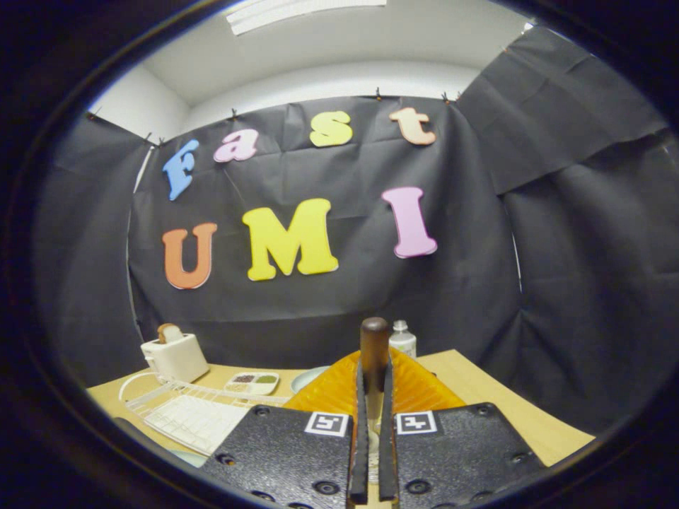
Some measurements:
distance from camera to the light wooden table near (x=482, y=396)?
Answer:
approx. 32 cm
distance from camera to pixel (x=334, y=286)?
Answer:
approx. 79 cm
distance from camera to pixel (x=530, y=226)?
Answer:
approx. 62 cm
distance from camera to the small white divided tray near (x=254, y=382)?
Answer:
approx. 55 cm
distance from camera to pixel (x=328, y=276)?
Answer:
approx. 80 cm
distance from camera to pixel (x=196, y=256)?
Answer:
approx. 82 cm
